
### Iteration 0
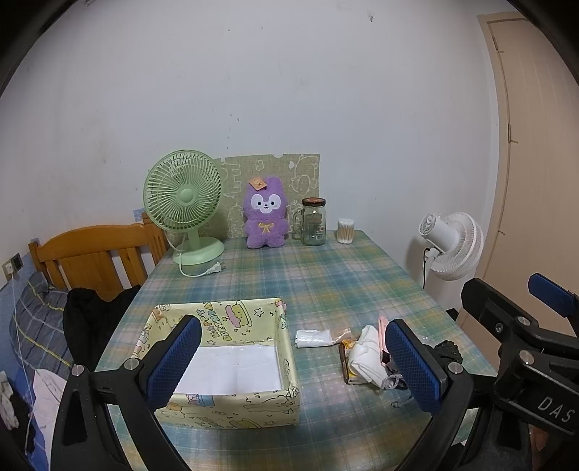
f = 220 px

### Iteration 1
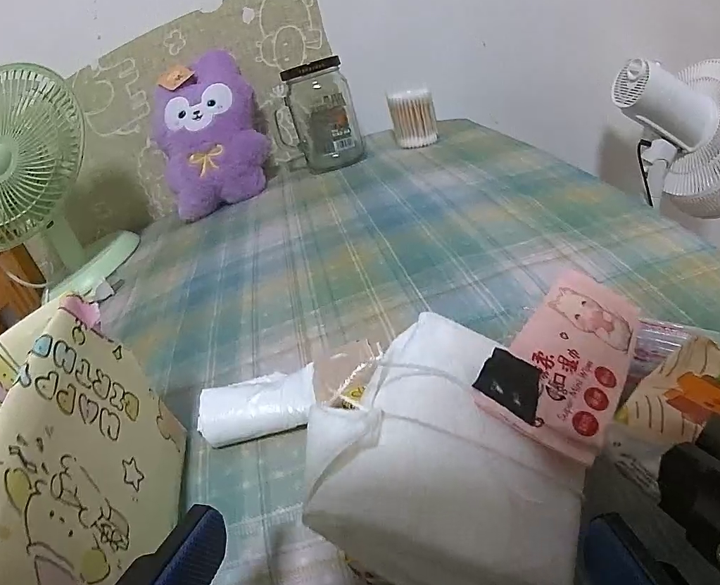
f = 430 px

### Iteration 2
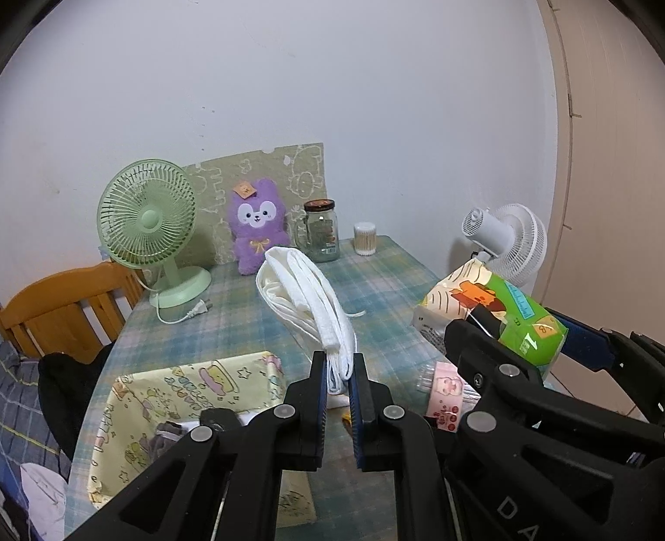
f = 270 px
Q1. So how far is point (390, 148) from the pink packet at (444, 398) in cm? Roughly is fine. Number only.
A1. 65

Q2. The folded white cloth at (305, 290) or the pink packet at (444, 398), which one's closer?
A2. folded white cloth

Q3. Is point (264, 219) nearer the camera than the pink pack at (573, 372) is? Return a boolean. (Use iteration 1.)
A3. false

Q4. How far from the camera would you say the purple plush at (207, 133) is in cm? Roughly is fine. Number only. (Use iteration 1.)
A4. 49

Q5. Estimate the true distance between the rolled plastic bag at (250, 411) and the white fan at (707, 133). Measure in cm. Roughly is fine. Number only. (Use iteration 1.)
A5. 70

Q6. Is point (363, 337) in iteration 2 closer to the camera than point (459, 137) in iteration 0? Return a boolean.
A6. true

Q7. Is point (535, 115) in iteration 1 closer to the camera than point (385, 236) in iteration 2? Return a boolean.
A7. true

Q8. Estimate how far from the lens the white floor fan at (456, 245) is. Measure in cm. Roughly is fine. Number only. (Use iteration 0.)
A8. 68

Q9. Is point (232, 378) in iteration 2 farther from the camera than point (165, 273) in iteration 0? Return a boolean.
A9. false

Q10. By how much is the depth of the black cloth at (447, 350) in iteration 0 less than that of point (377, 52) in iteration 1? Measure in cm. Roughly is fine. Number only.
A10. 32

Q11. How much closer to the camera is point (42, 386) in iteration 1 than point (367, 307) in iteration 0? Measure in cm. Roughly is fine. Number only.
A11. 32

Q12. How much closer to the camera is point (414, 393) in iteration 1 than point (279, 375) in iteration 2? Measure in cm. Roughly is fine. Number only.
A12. 12

